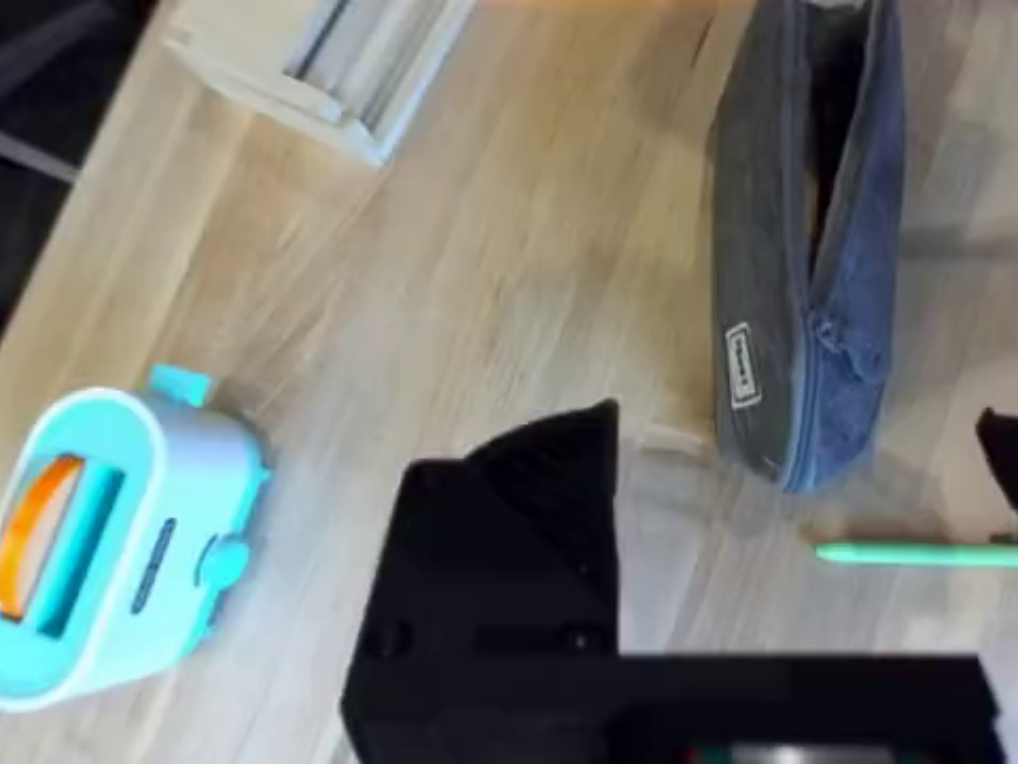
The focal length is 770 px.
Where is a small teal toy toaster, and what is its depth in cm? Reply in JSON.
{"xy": [113, 554], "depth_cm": 32.0}
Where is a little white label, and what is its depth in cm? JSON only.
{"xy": [745, 393], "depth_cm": 33.6}
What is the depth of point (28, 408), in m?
0.438
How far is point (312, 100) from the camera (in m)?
0.381
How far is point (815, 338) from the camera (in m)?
0.304
